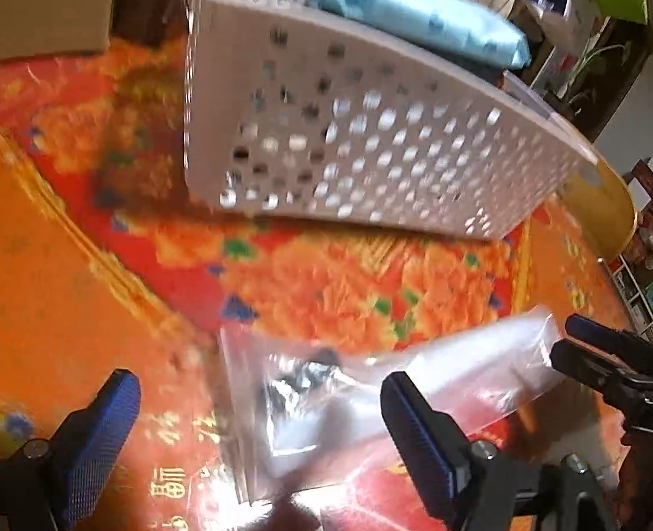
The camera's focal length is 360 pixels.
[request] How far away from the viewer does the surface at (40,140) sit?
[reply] Roughly 18.0 cm from the viewpoint.
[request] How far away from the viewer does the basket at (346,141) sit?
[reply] Roughly 16.1 cm from the viewpoint.
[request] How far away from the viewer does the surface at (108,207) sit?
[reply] Roughly 17.3 cm from the viewpoint.
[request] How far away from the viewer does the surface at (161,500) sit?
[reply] Roughly 10.4 cm from the viewpoint.
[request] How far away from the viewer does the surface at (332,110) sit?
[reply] Roughly 14.4 cm from the viewpoint.
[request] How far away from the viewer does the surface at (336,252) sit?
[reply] Roughly 22.0 cm from the viewpoint.
